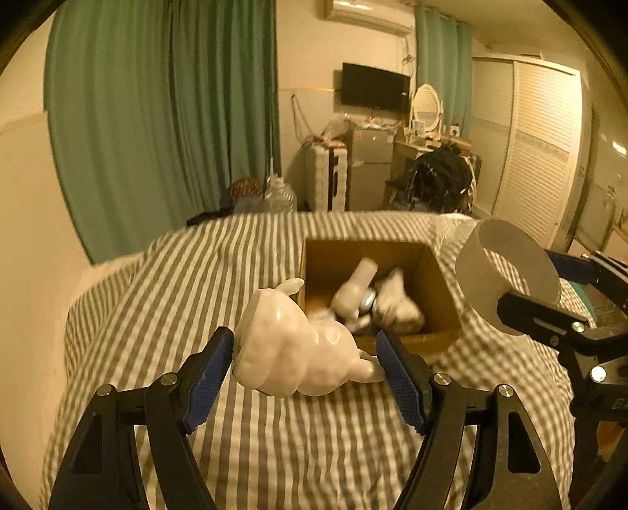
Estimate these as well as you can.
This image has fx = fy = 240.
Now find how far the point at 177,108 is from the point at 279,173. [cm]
112.4 centimetres.

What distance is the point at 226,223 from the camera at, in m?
0.528 metres.

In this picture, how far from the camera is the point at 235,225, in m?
0.527 metres.

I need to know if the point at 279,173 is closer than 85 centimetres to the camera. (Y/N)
N.

